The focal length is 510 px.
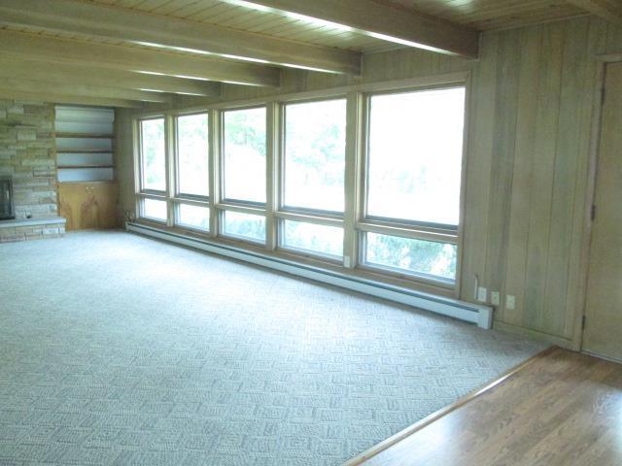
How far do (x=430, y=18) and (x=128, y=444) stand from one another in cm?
340

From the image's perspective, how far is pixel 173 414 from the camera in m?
2.81

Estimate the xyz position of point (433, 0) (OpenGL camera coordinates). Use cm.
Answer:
(82, 155, -339)

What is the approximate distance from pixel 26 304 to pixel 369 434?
3705 millimetres

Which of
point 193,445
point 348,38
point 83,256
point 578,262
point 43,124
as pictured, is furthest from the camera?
point 43,124

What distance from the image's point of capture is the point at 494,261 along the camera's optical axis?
14.0 ft

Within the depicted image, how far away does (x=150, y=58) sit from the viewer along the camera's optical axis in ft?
16.4

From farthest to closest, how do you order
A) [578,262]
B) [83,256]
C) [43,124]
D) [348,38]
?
1. [43,124]
2. [83,256]
3. [348,38]
4. [578,262]

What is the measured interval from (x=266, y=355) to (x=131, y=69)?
10.5 feet

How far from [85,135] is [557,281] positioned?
336 inches

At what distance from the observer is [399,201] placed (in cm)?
510

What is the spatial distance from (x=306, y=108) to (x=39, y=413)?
431 centimetres

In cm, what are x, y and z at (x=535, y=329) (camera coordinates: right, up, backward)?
(177, -76, -402)

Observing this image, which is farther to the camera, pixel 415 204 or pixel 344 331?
pixel 415 204

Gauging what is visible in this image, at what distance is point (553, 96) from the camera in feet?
12.4

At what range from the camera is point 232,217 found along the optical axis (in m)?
7.36

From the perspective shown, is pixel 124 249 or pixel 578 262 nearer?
pixel 578 262

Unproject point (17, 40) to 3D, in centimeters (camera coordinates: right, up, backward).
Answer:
(-250, 165, -436)

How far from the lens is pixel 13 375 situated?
3268mm

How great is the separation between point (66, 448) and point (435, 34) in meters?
3.55

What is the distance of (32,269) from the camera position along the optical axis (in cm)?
626

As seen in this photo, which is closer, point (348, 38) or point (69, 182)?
point (348, 38)

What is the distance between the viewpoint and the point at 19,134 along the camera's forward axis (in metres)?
8.36
